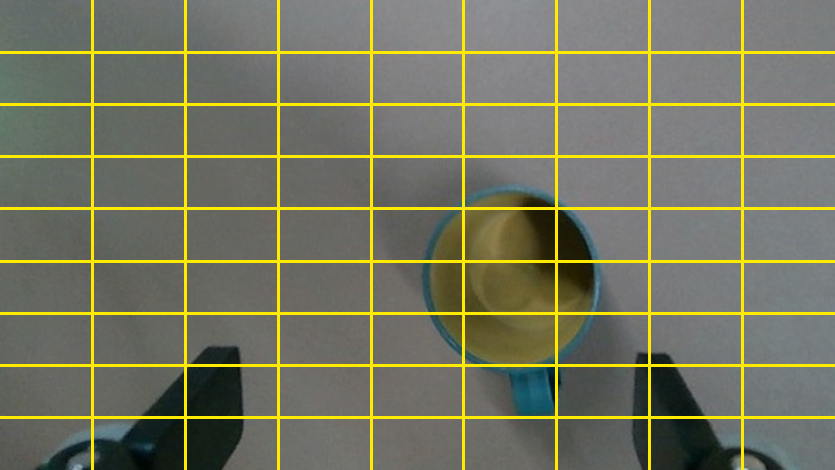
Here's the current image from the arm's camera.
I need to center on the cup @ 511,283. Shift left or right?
right

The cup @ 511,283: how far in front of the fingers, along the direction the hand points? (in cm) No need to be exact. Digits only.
23

